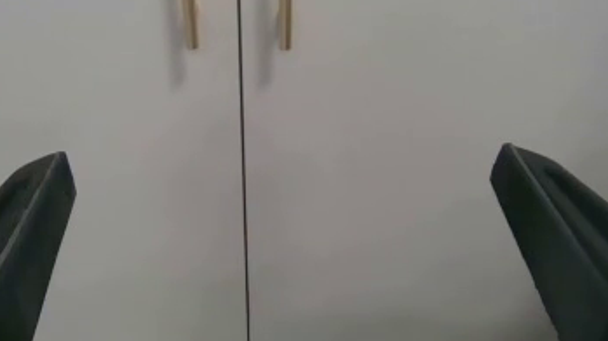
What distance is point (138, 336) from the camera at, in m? ~0.726 m
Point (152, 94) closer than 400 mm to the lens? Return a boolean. false
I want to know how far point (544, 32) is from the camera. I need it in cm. ~52.8 cm
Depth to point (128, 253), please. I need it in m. ~0.646 m
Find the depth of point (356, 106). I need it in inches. ~22.0 in
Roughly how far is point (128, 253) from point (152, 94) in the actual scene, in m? ~0.210 m
